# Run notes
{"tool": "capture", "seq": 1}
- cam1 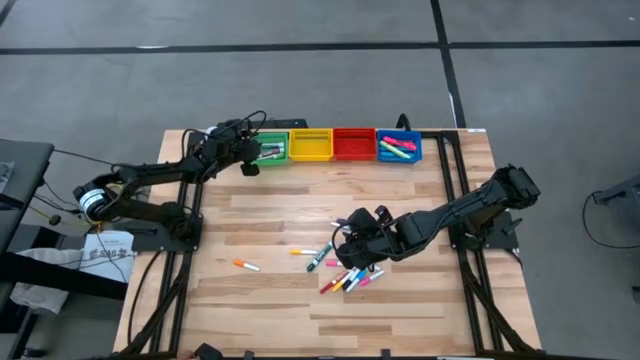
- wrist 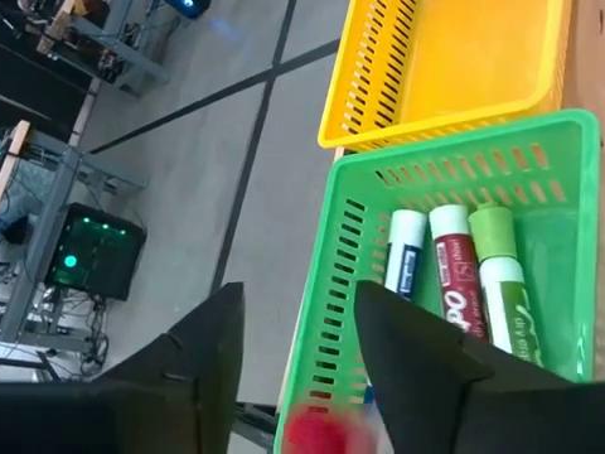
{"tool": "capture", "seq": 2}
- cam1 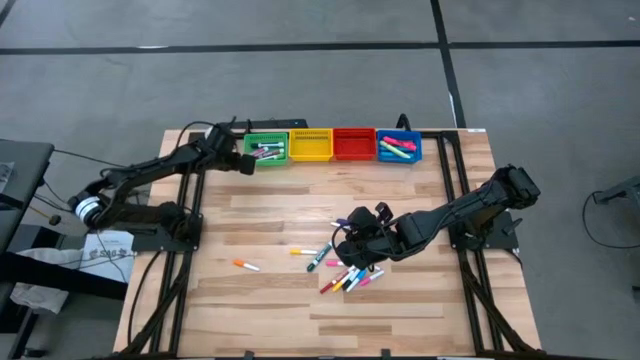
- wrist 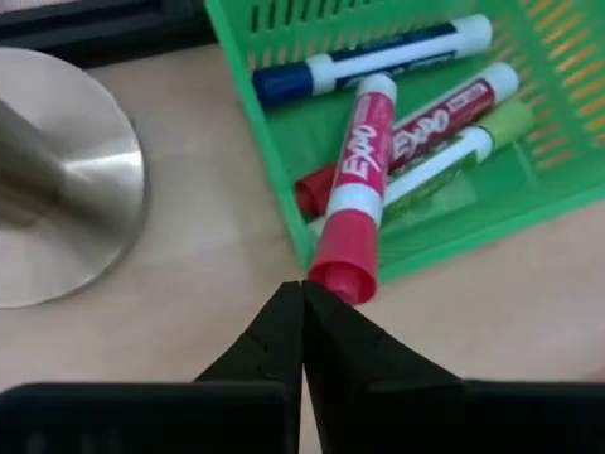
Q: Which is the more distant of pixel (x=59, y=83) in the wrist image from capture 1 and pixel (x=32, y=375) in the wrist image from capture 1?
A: pixel (x=59, y=83) in the wrist image from capture 1
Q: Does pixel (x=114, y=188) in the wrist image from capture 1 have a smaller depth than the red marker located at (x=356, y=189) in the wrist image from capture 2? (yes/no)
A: no
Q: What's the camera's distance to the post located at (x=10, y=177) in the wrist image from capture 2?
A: 0.1 meters
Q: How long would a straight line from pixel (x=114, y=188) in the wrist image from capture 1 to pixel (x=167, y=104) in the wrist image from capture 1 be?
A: 0.8 meters
